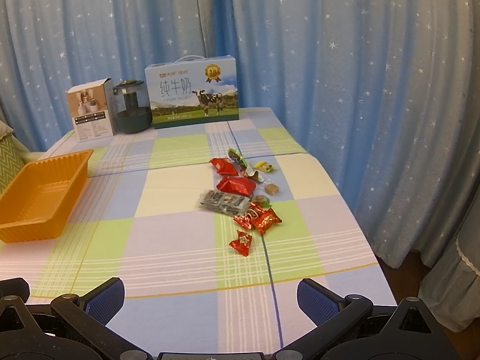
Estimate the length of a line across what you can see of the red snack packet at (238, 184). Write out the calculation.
True size ≈ 6.5 cm
Edges: (219, 181), (254, 188)
Size in pixels = √((254 − 219)² + (188 − 181)²) = 36 px
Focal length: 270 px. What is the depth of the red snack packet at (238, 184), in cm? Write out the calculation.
Depth = focal length × true size / size in pixels = 270 × 6.5 / 36 = 48.8 cm
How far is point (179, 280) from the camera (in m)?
0.355
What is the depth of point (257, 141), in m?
0.667
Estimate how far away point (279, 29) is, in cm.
73.7
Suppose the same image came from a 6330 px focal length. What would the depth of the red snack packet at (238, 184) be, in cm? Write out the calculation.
Depth = focal length × true size / size in pixels = 6330 × 6.5 / 36 = 1142.9 cm
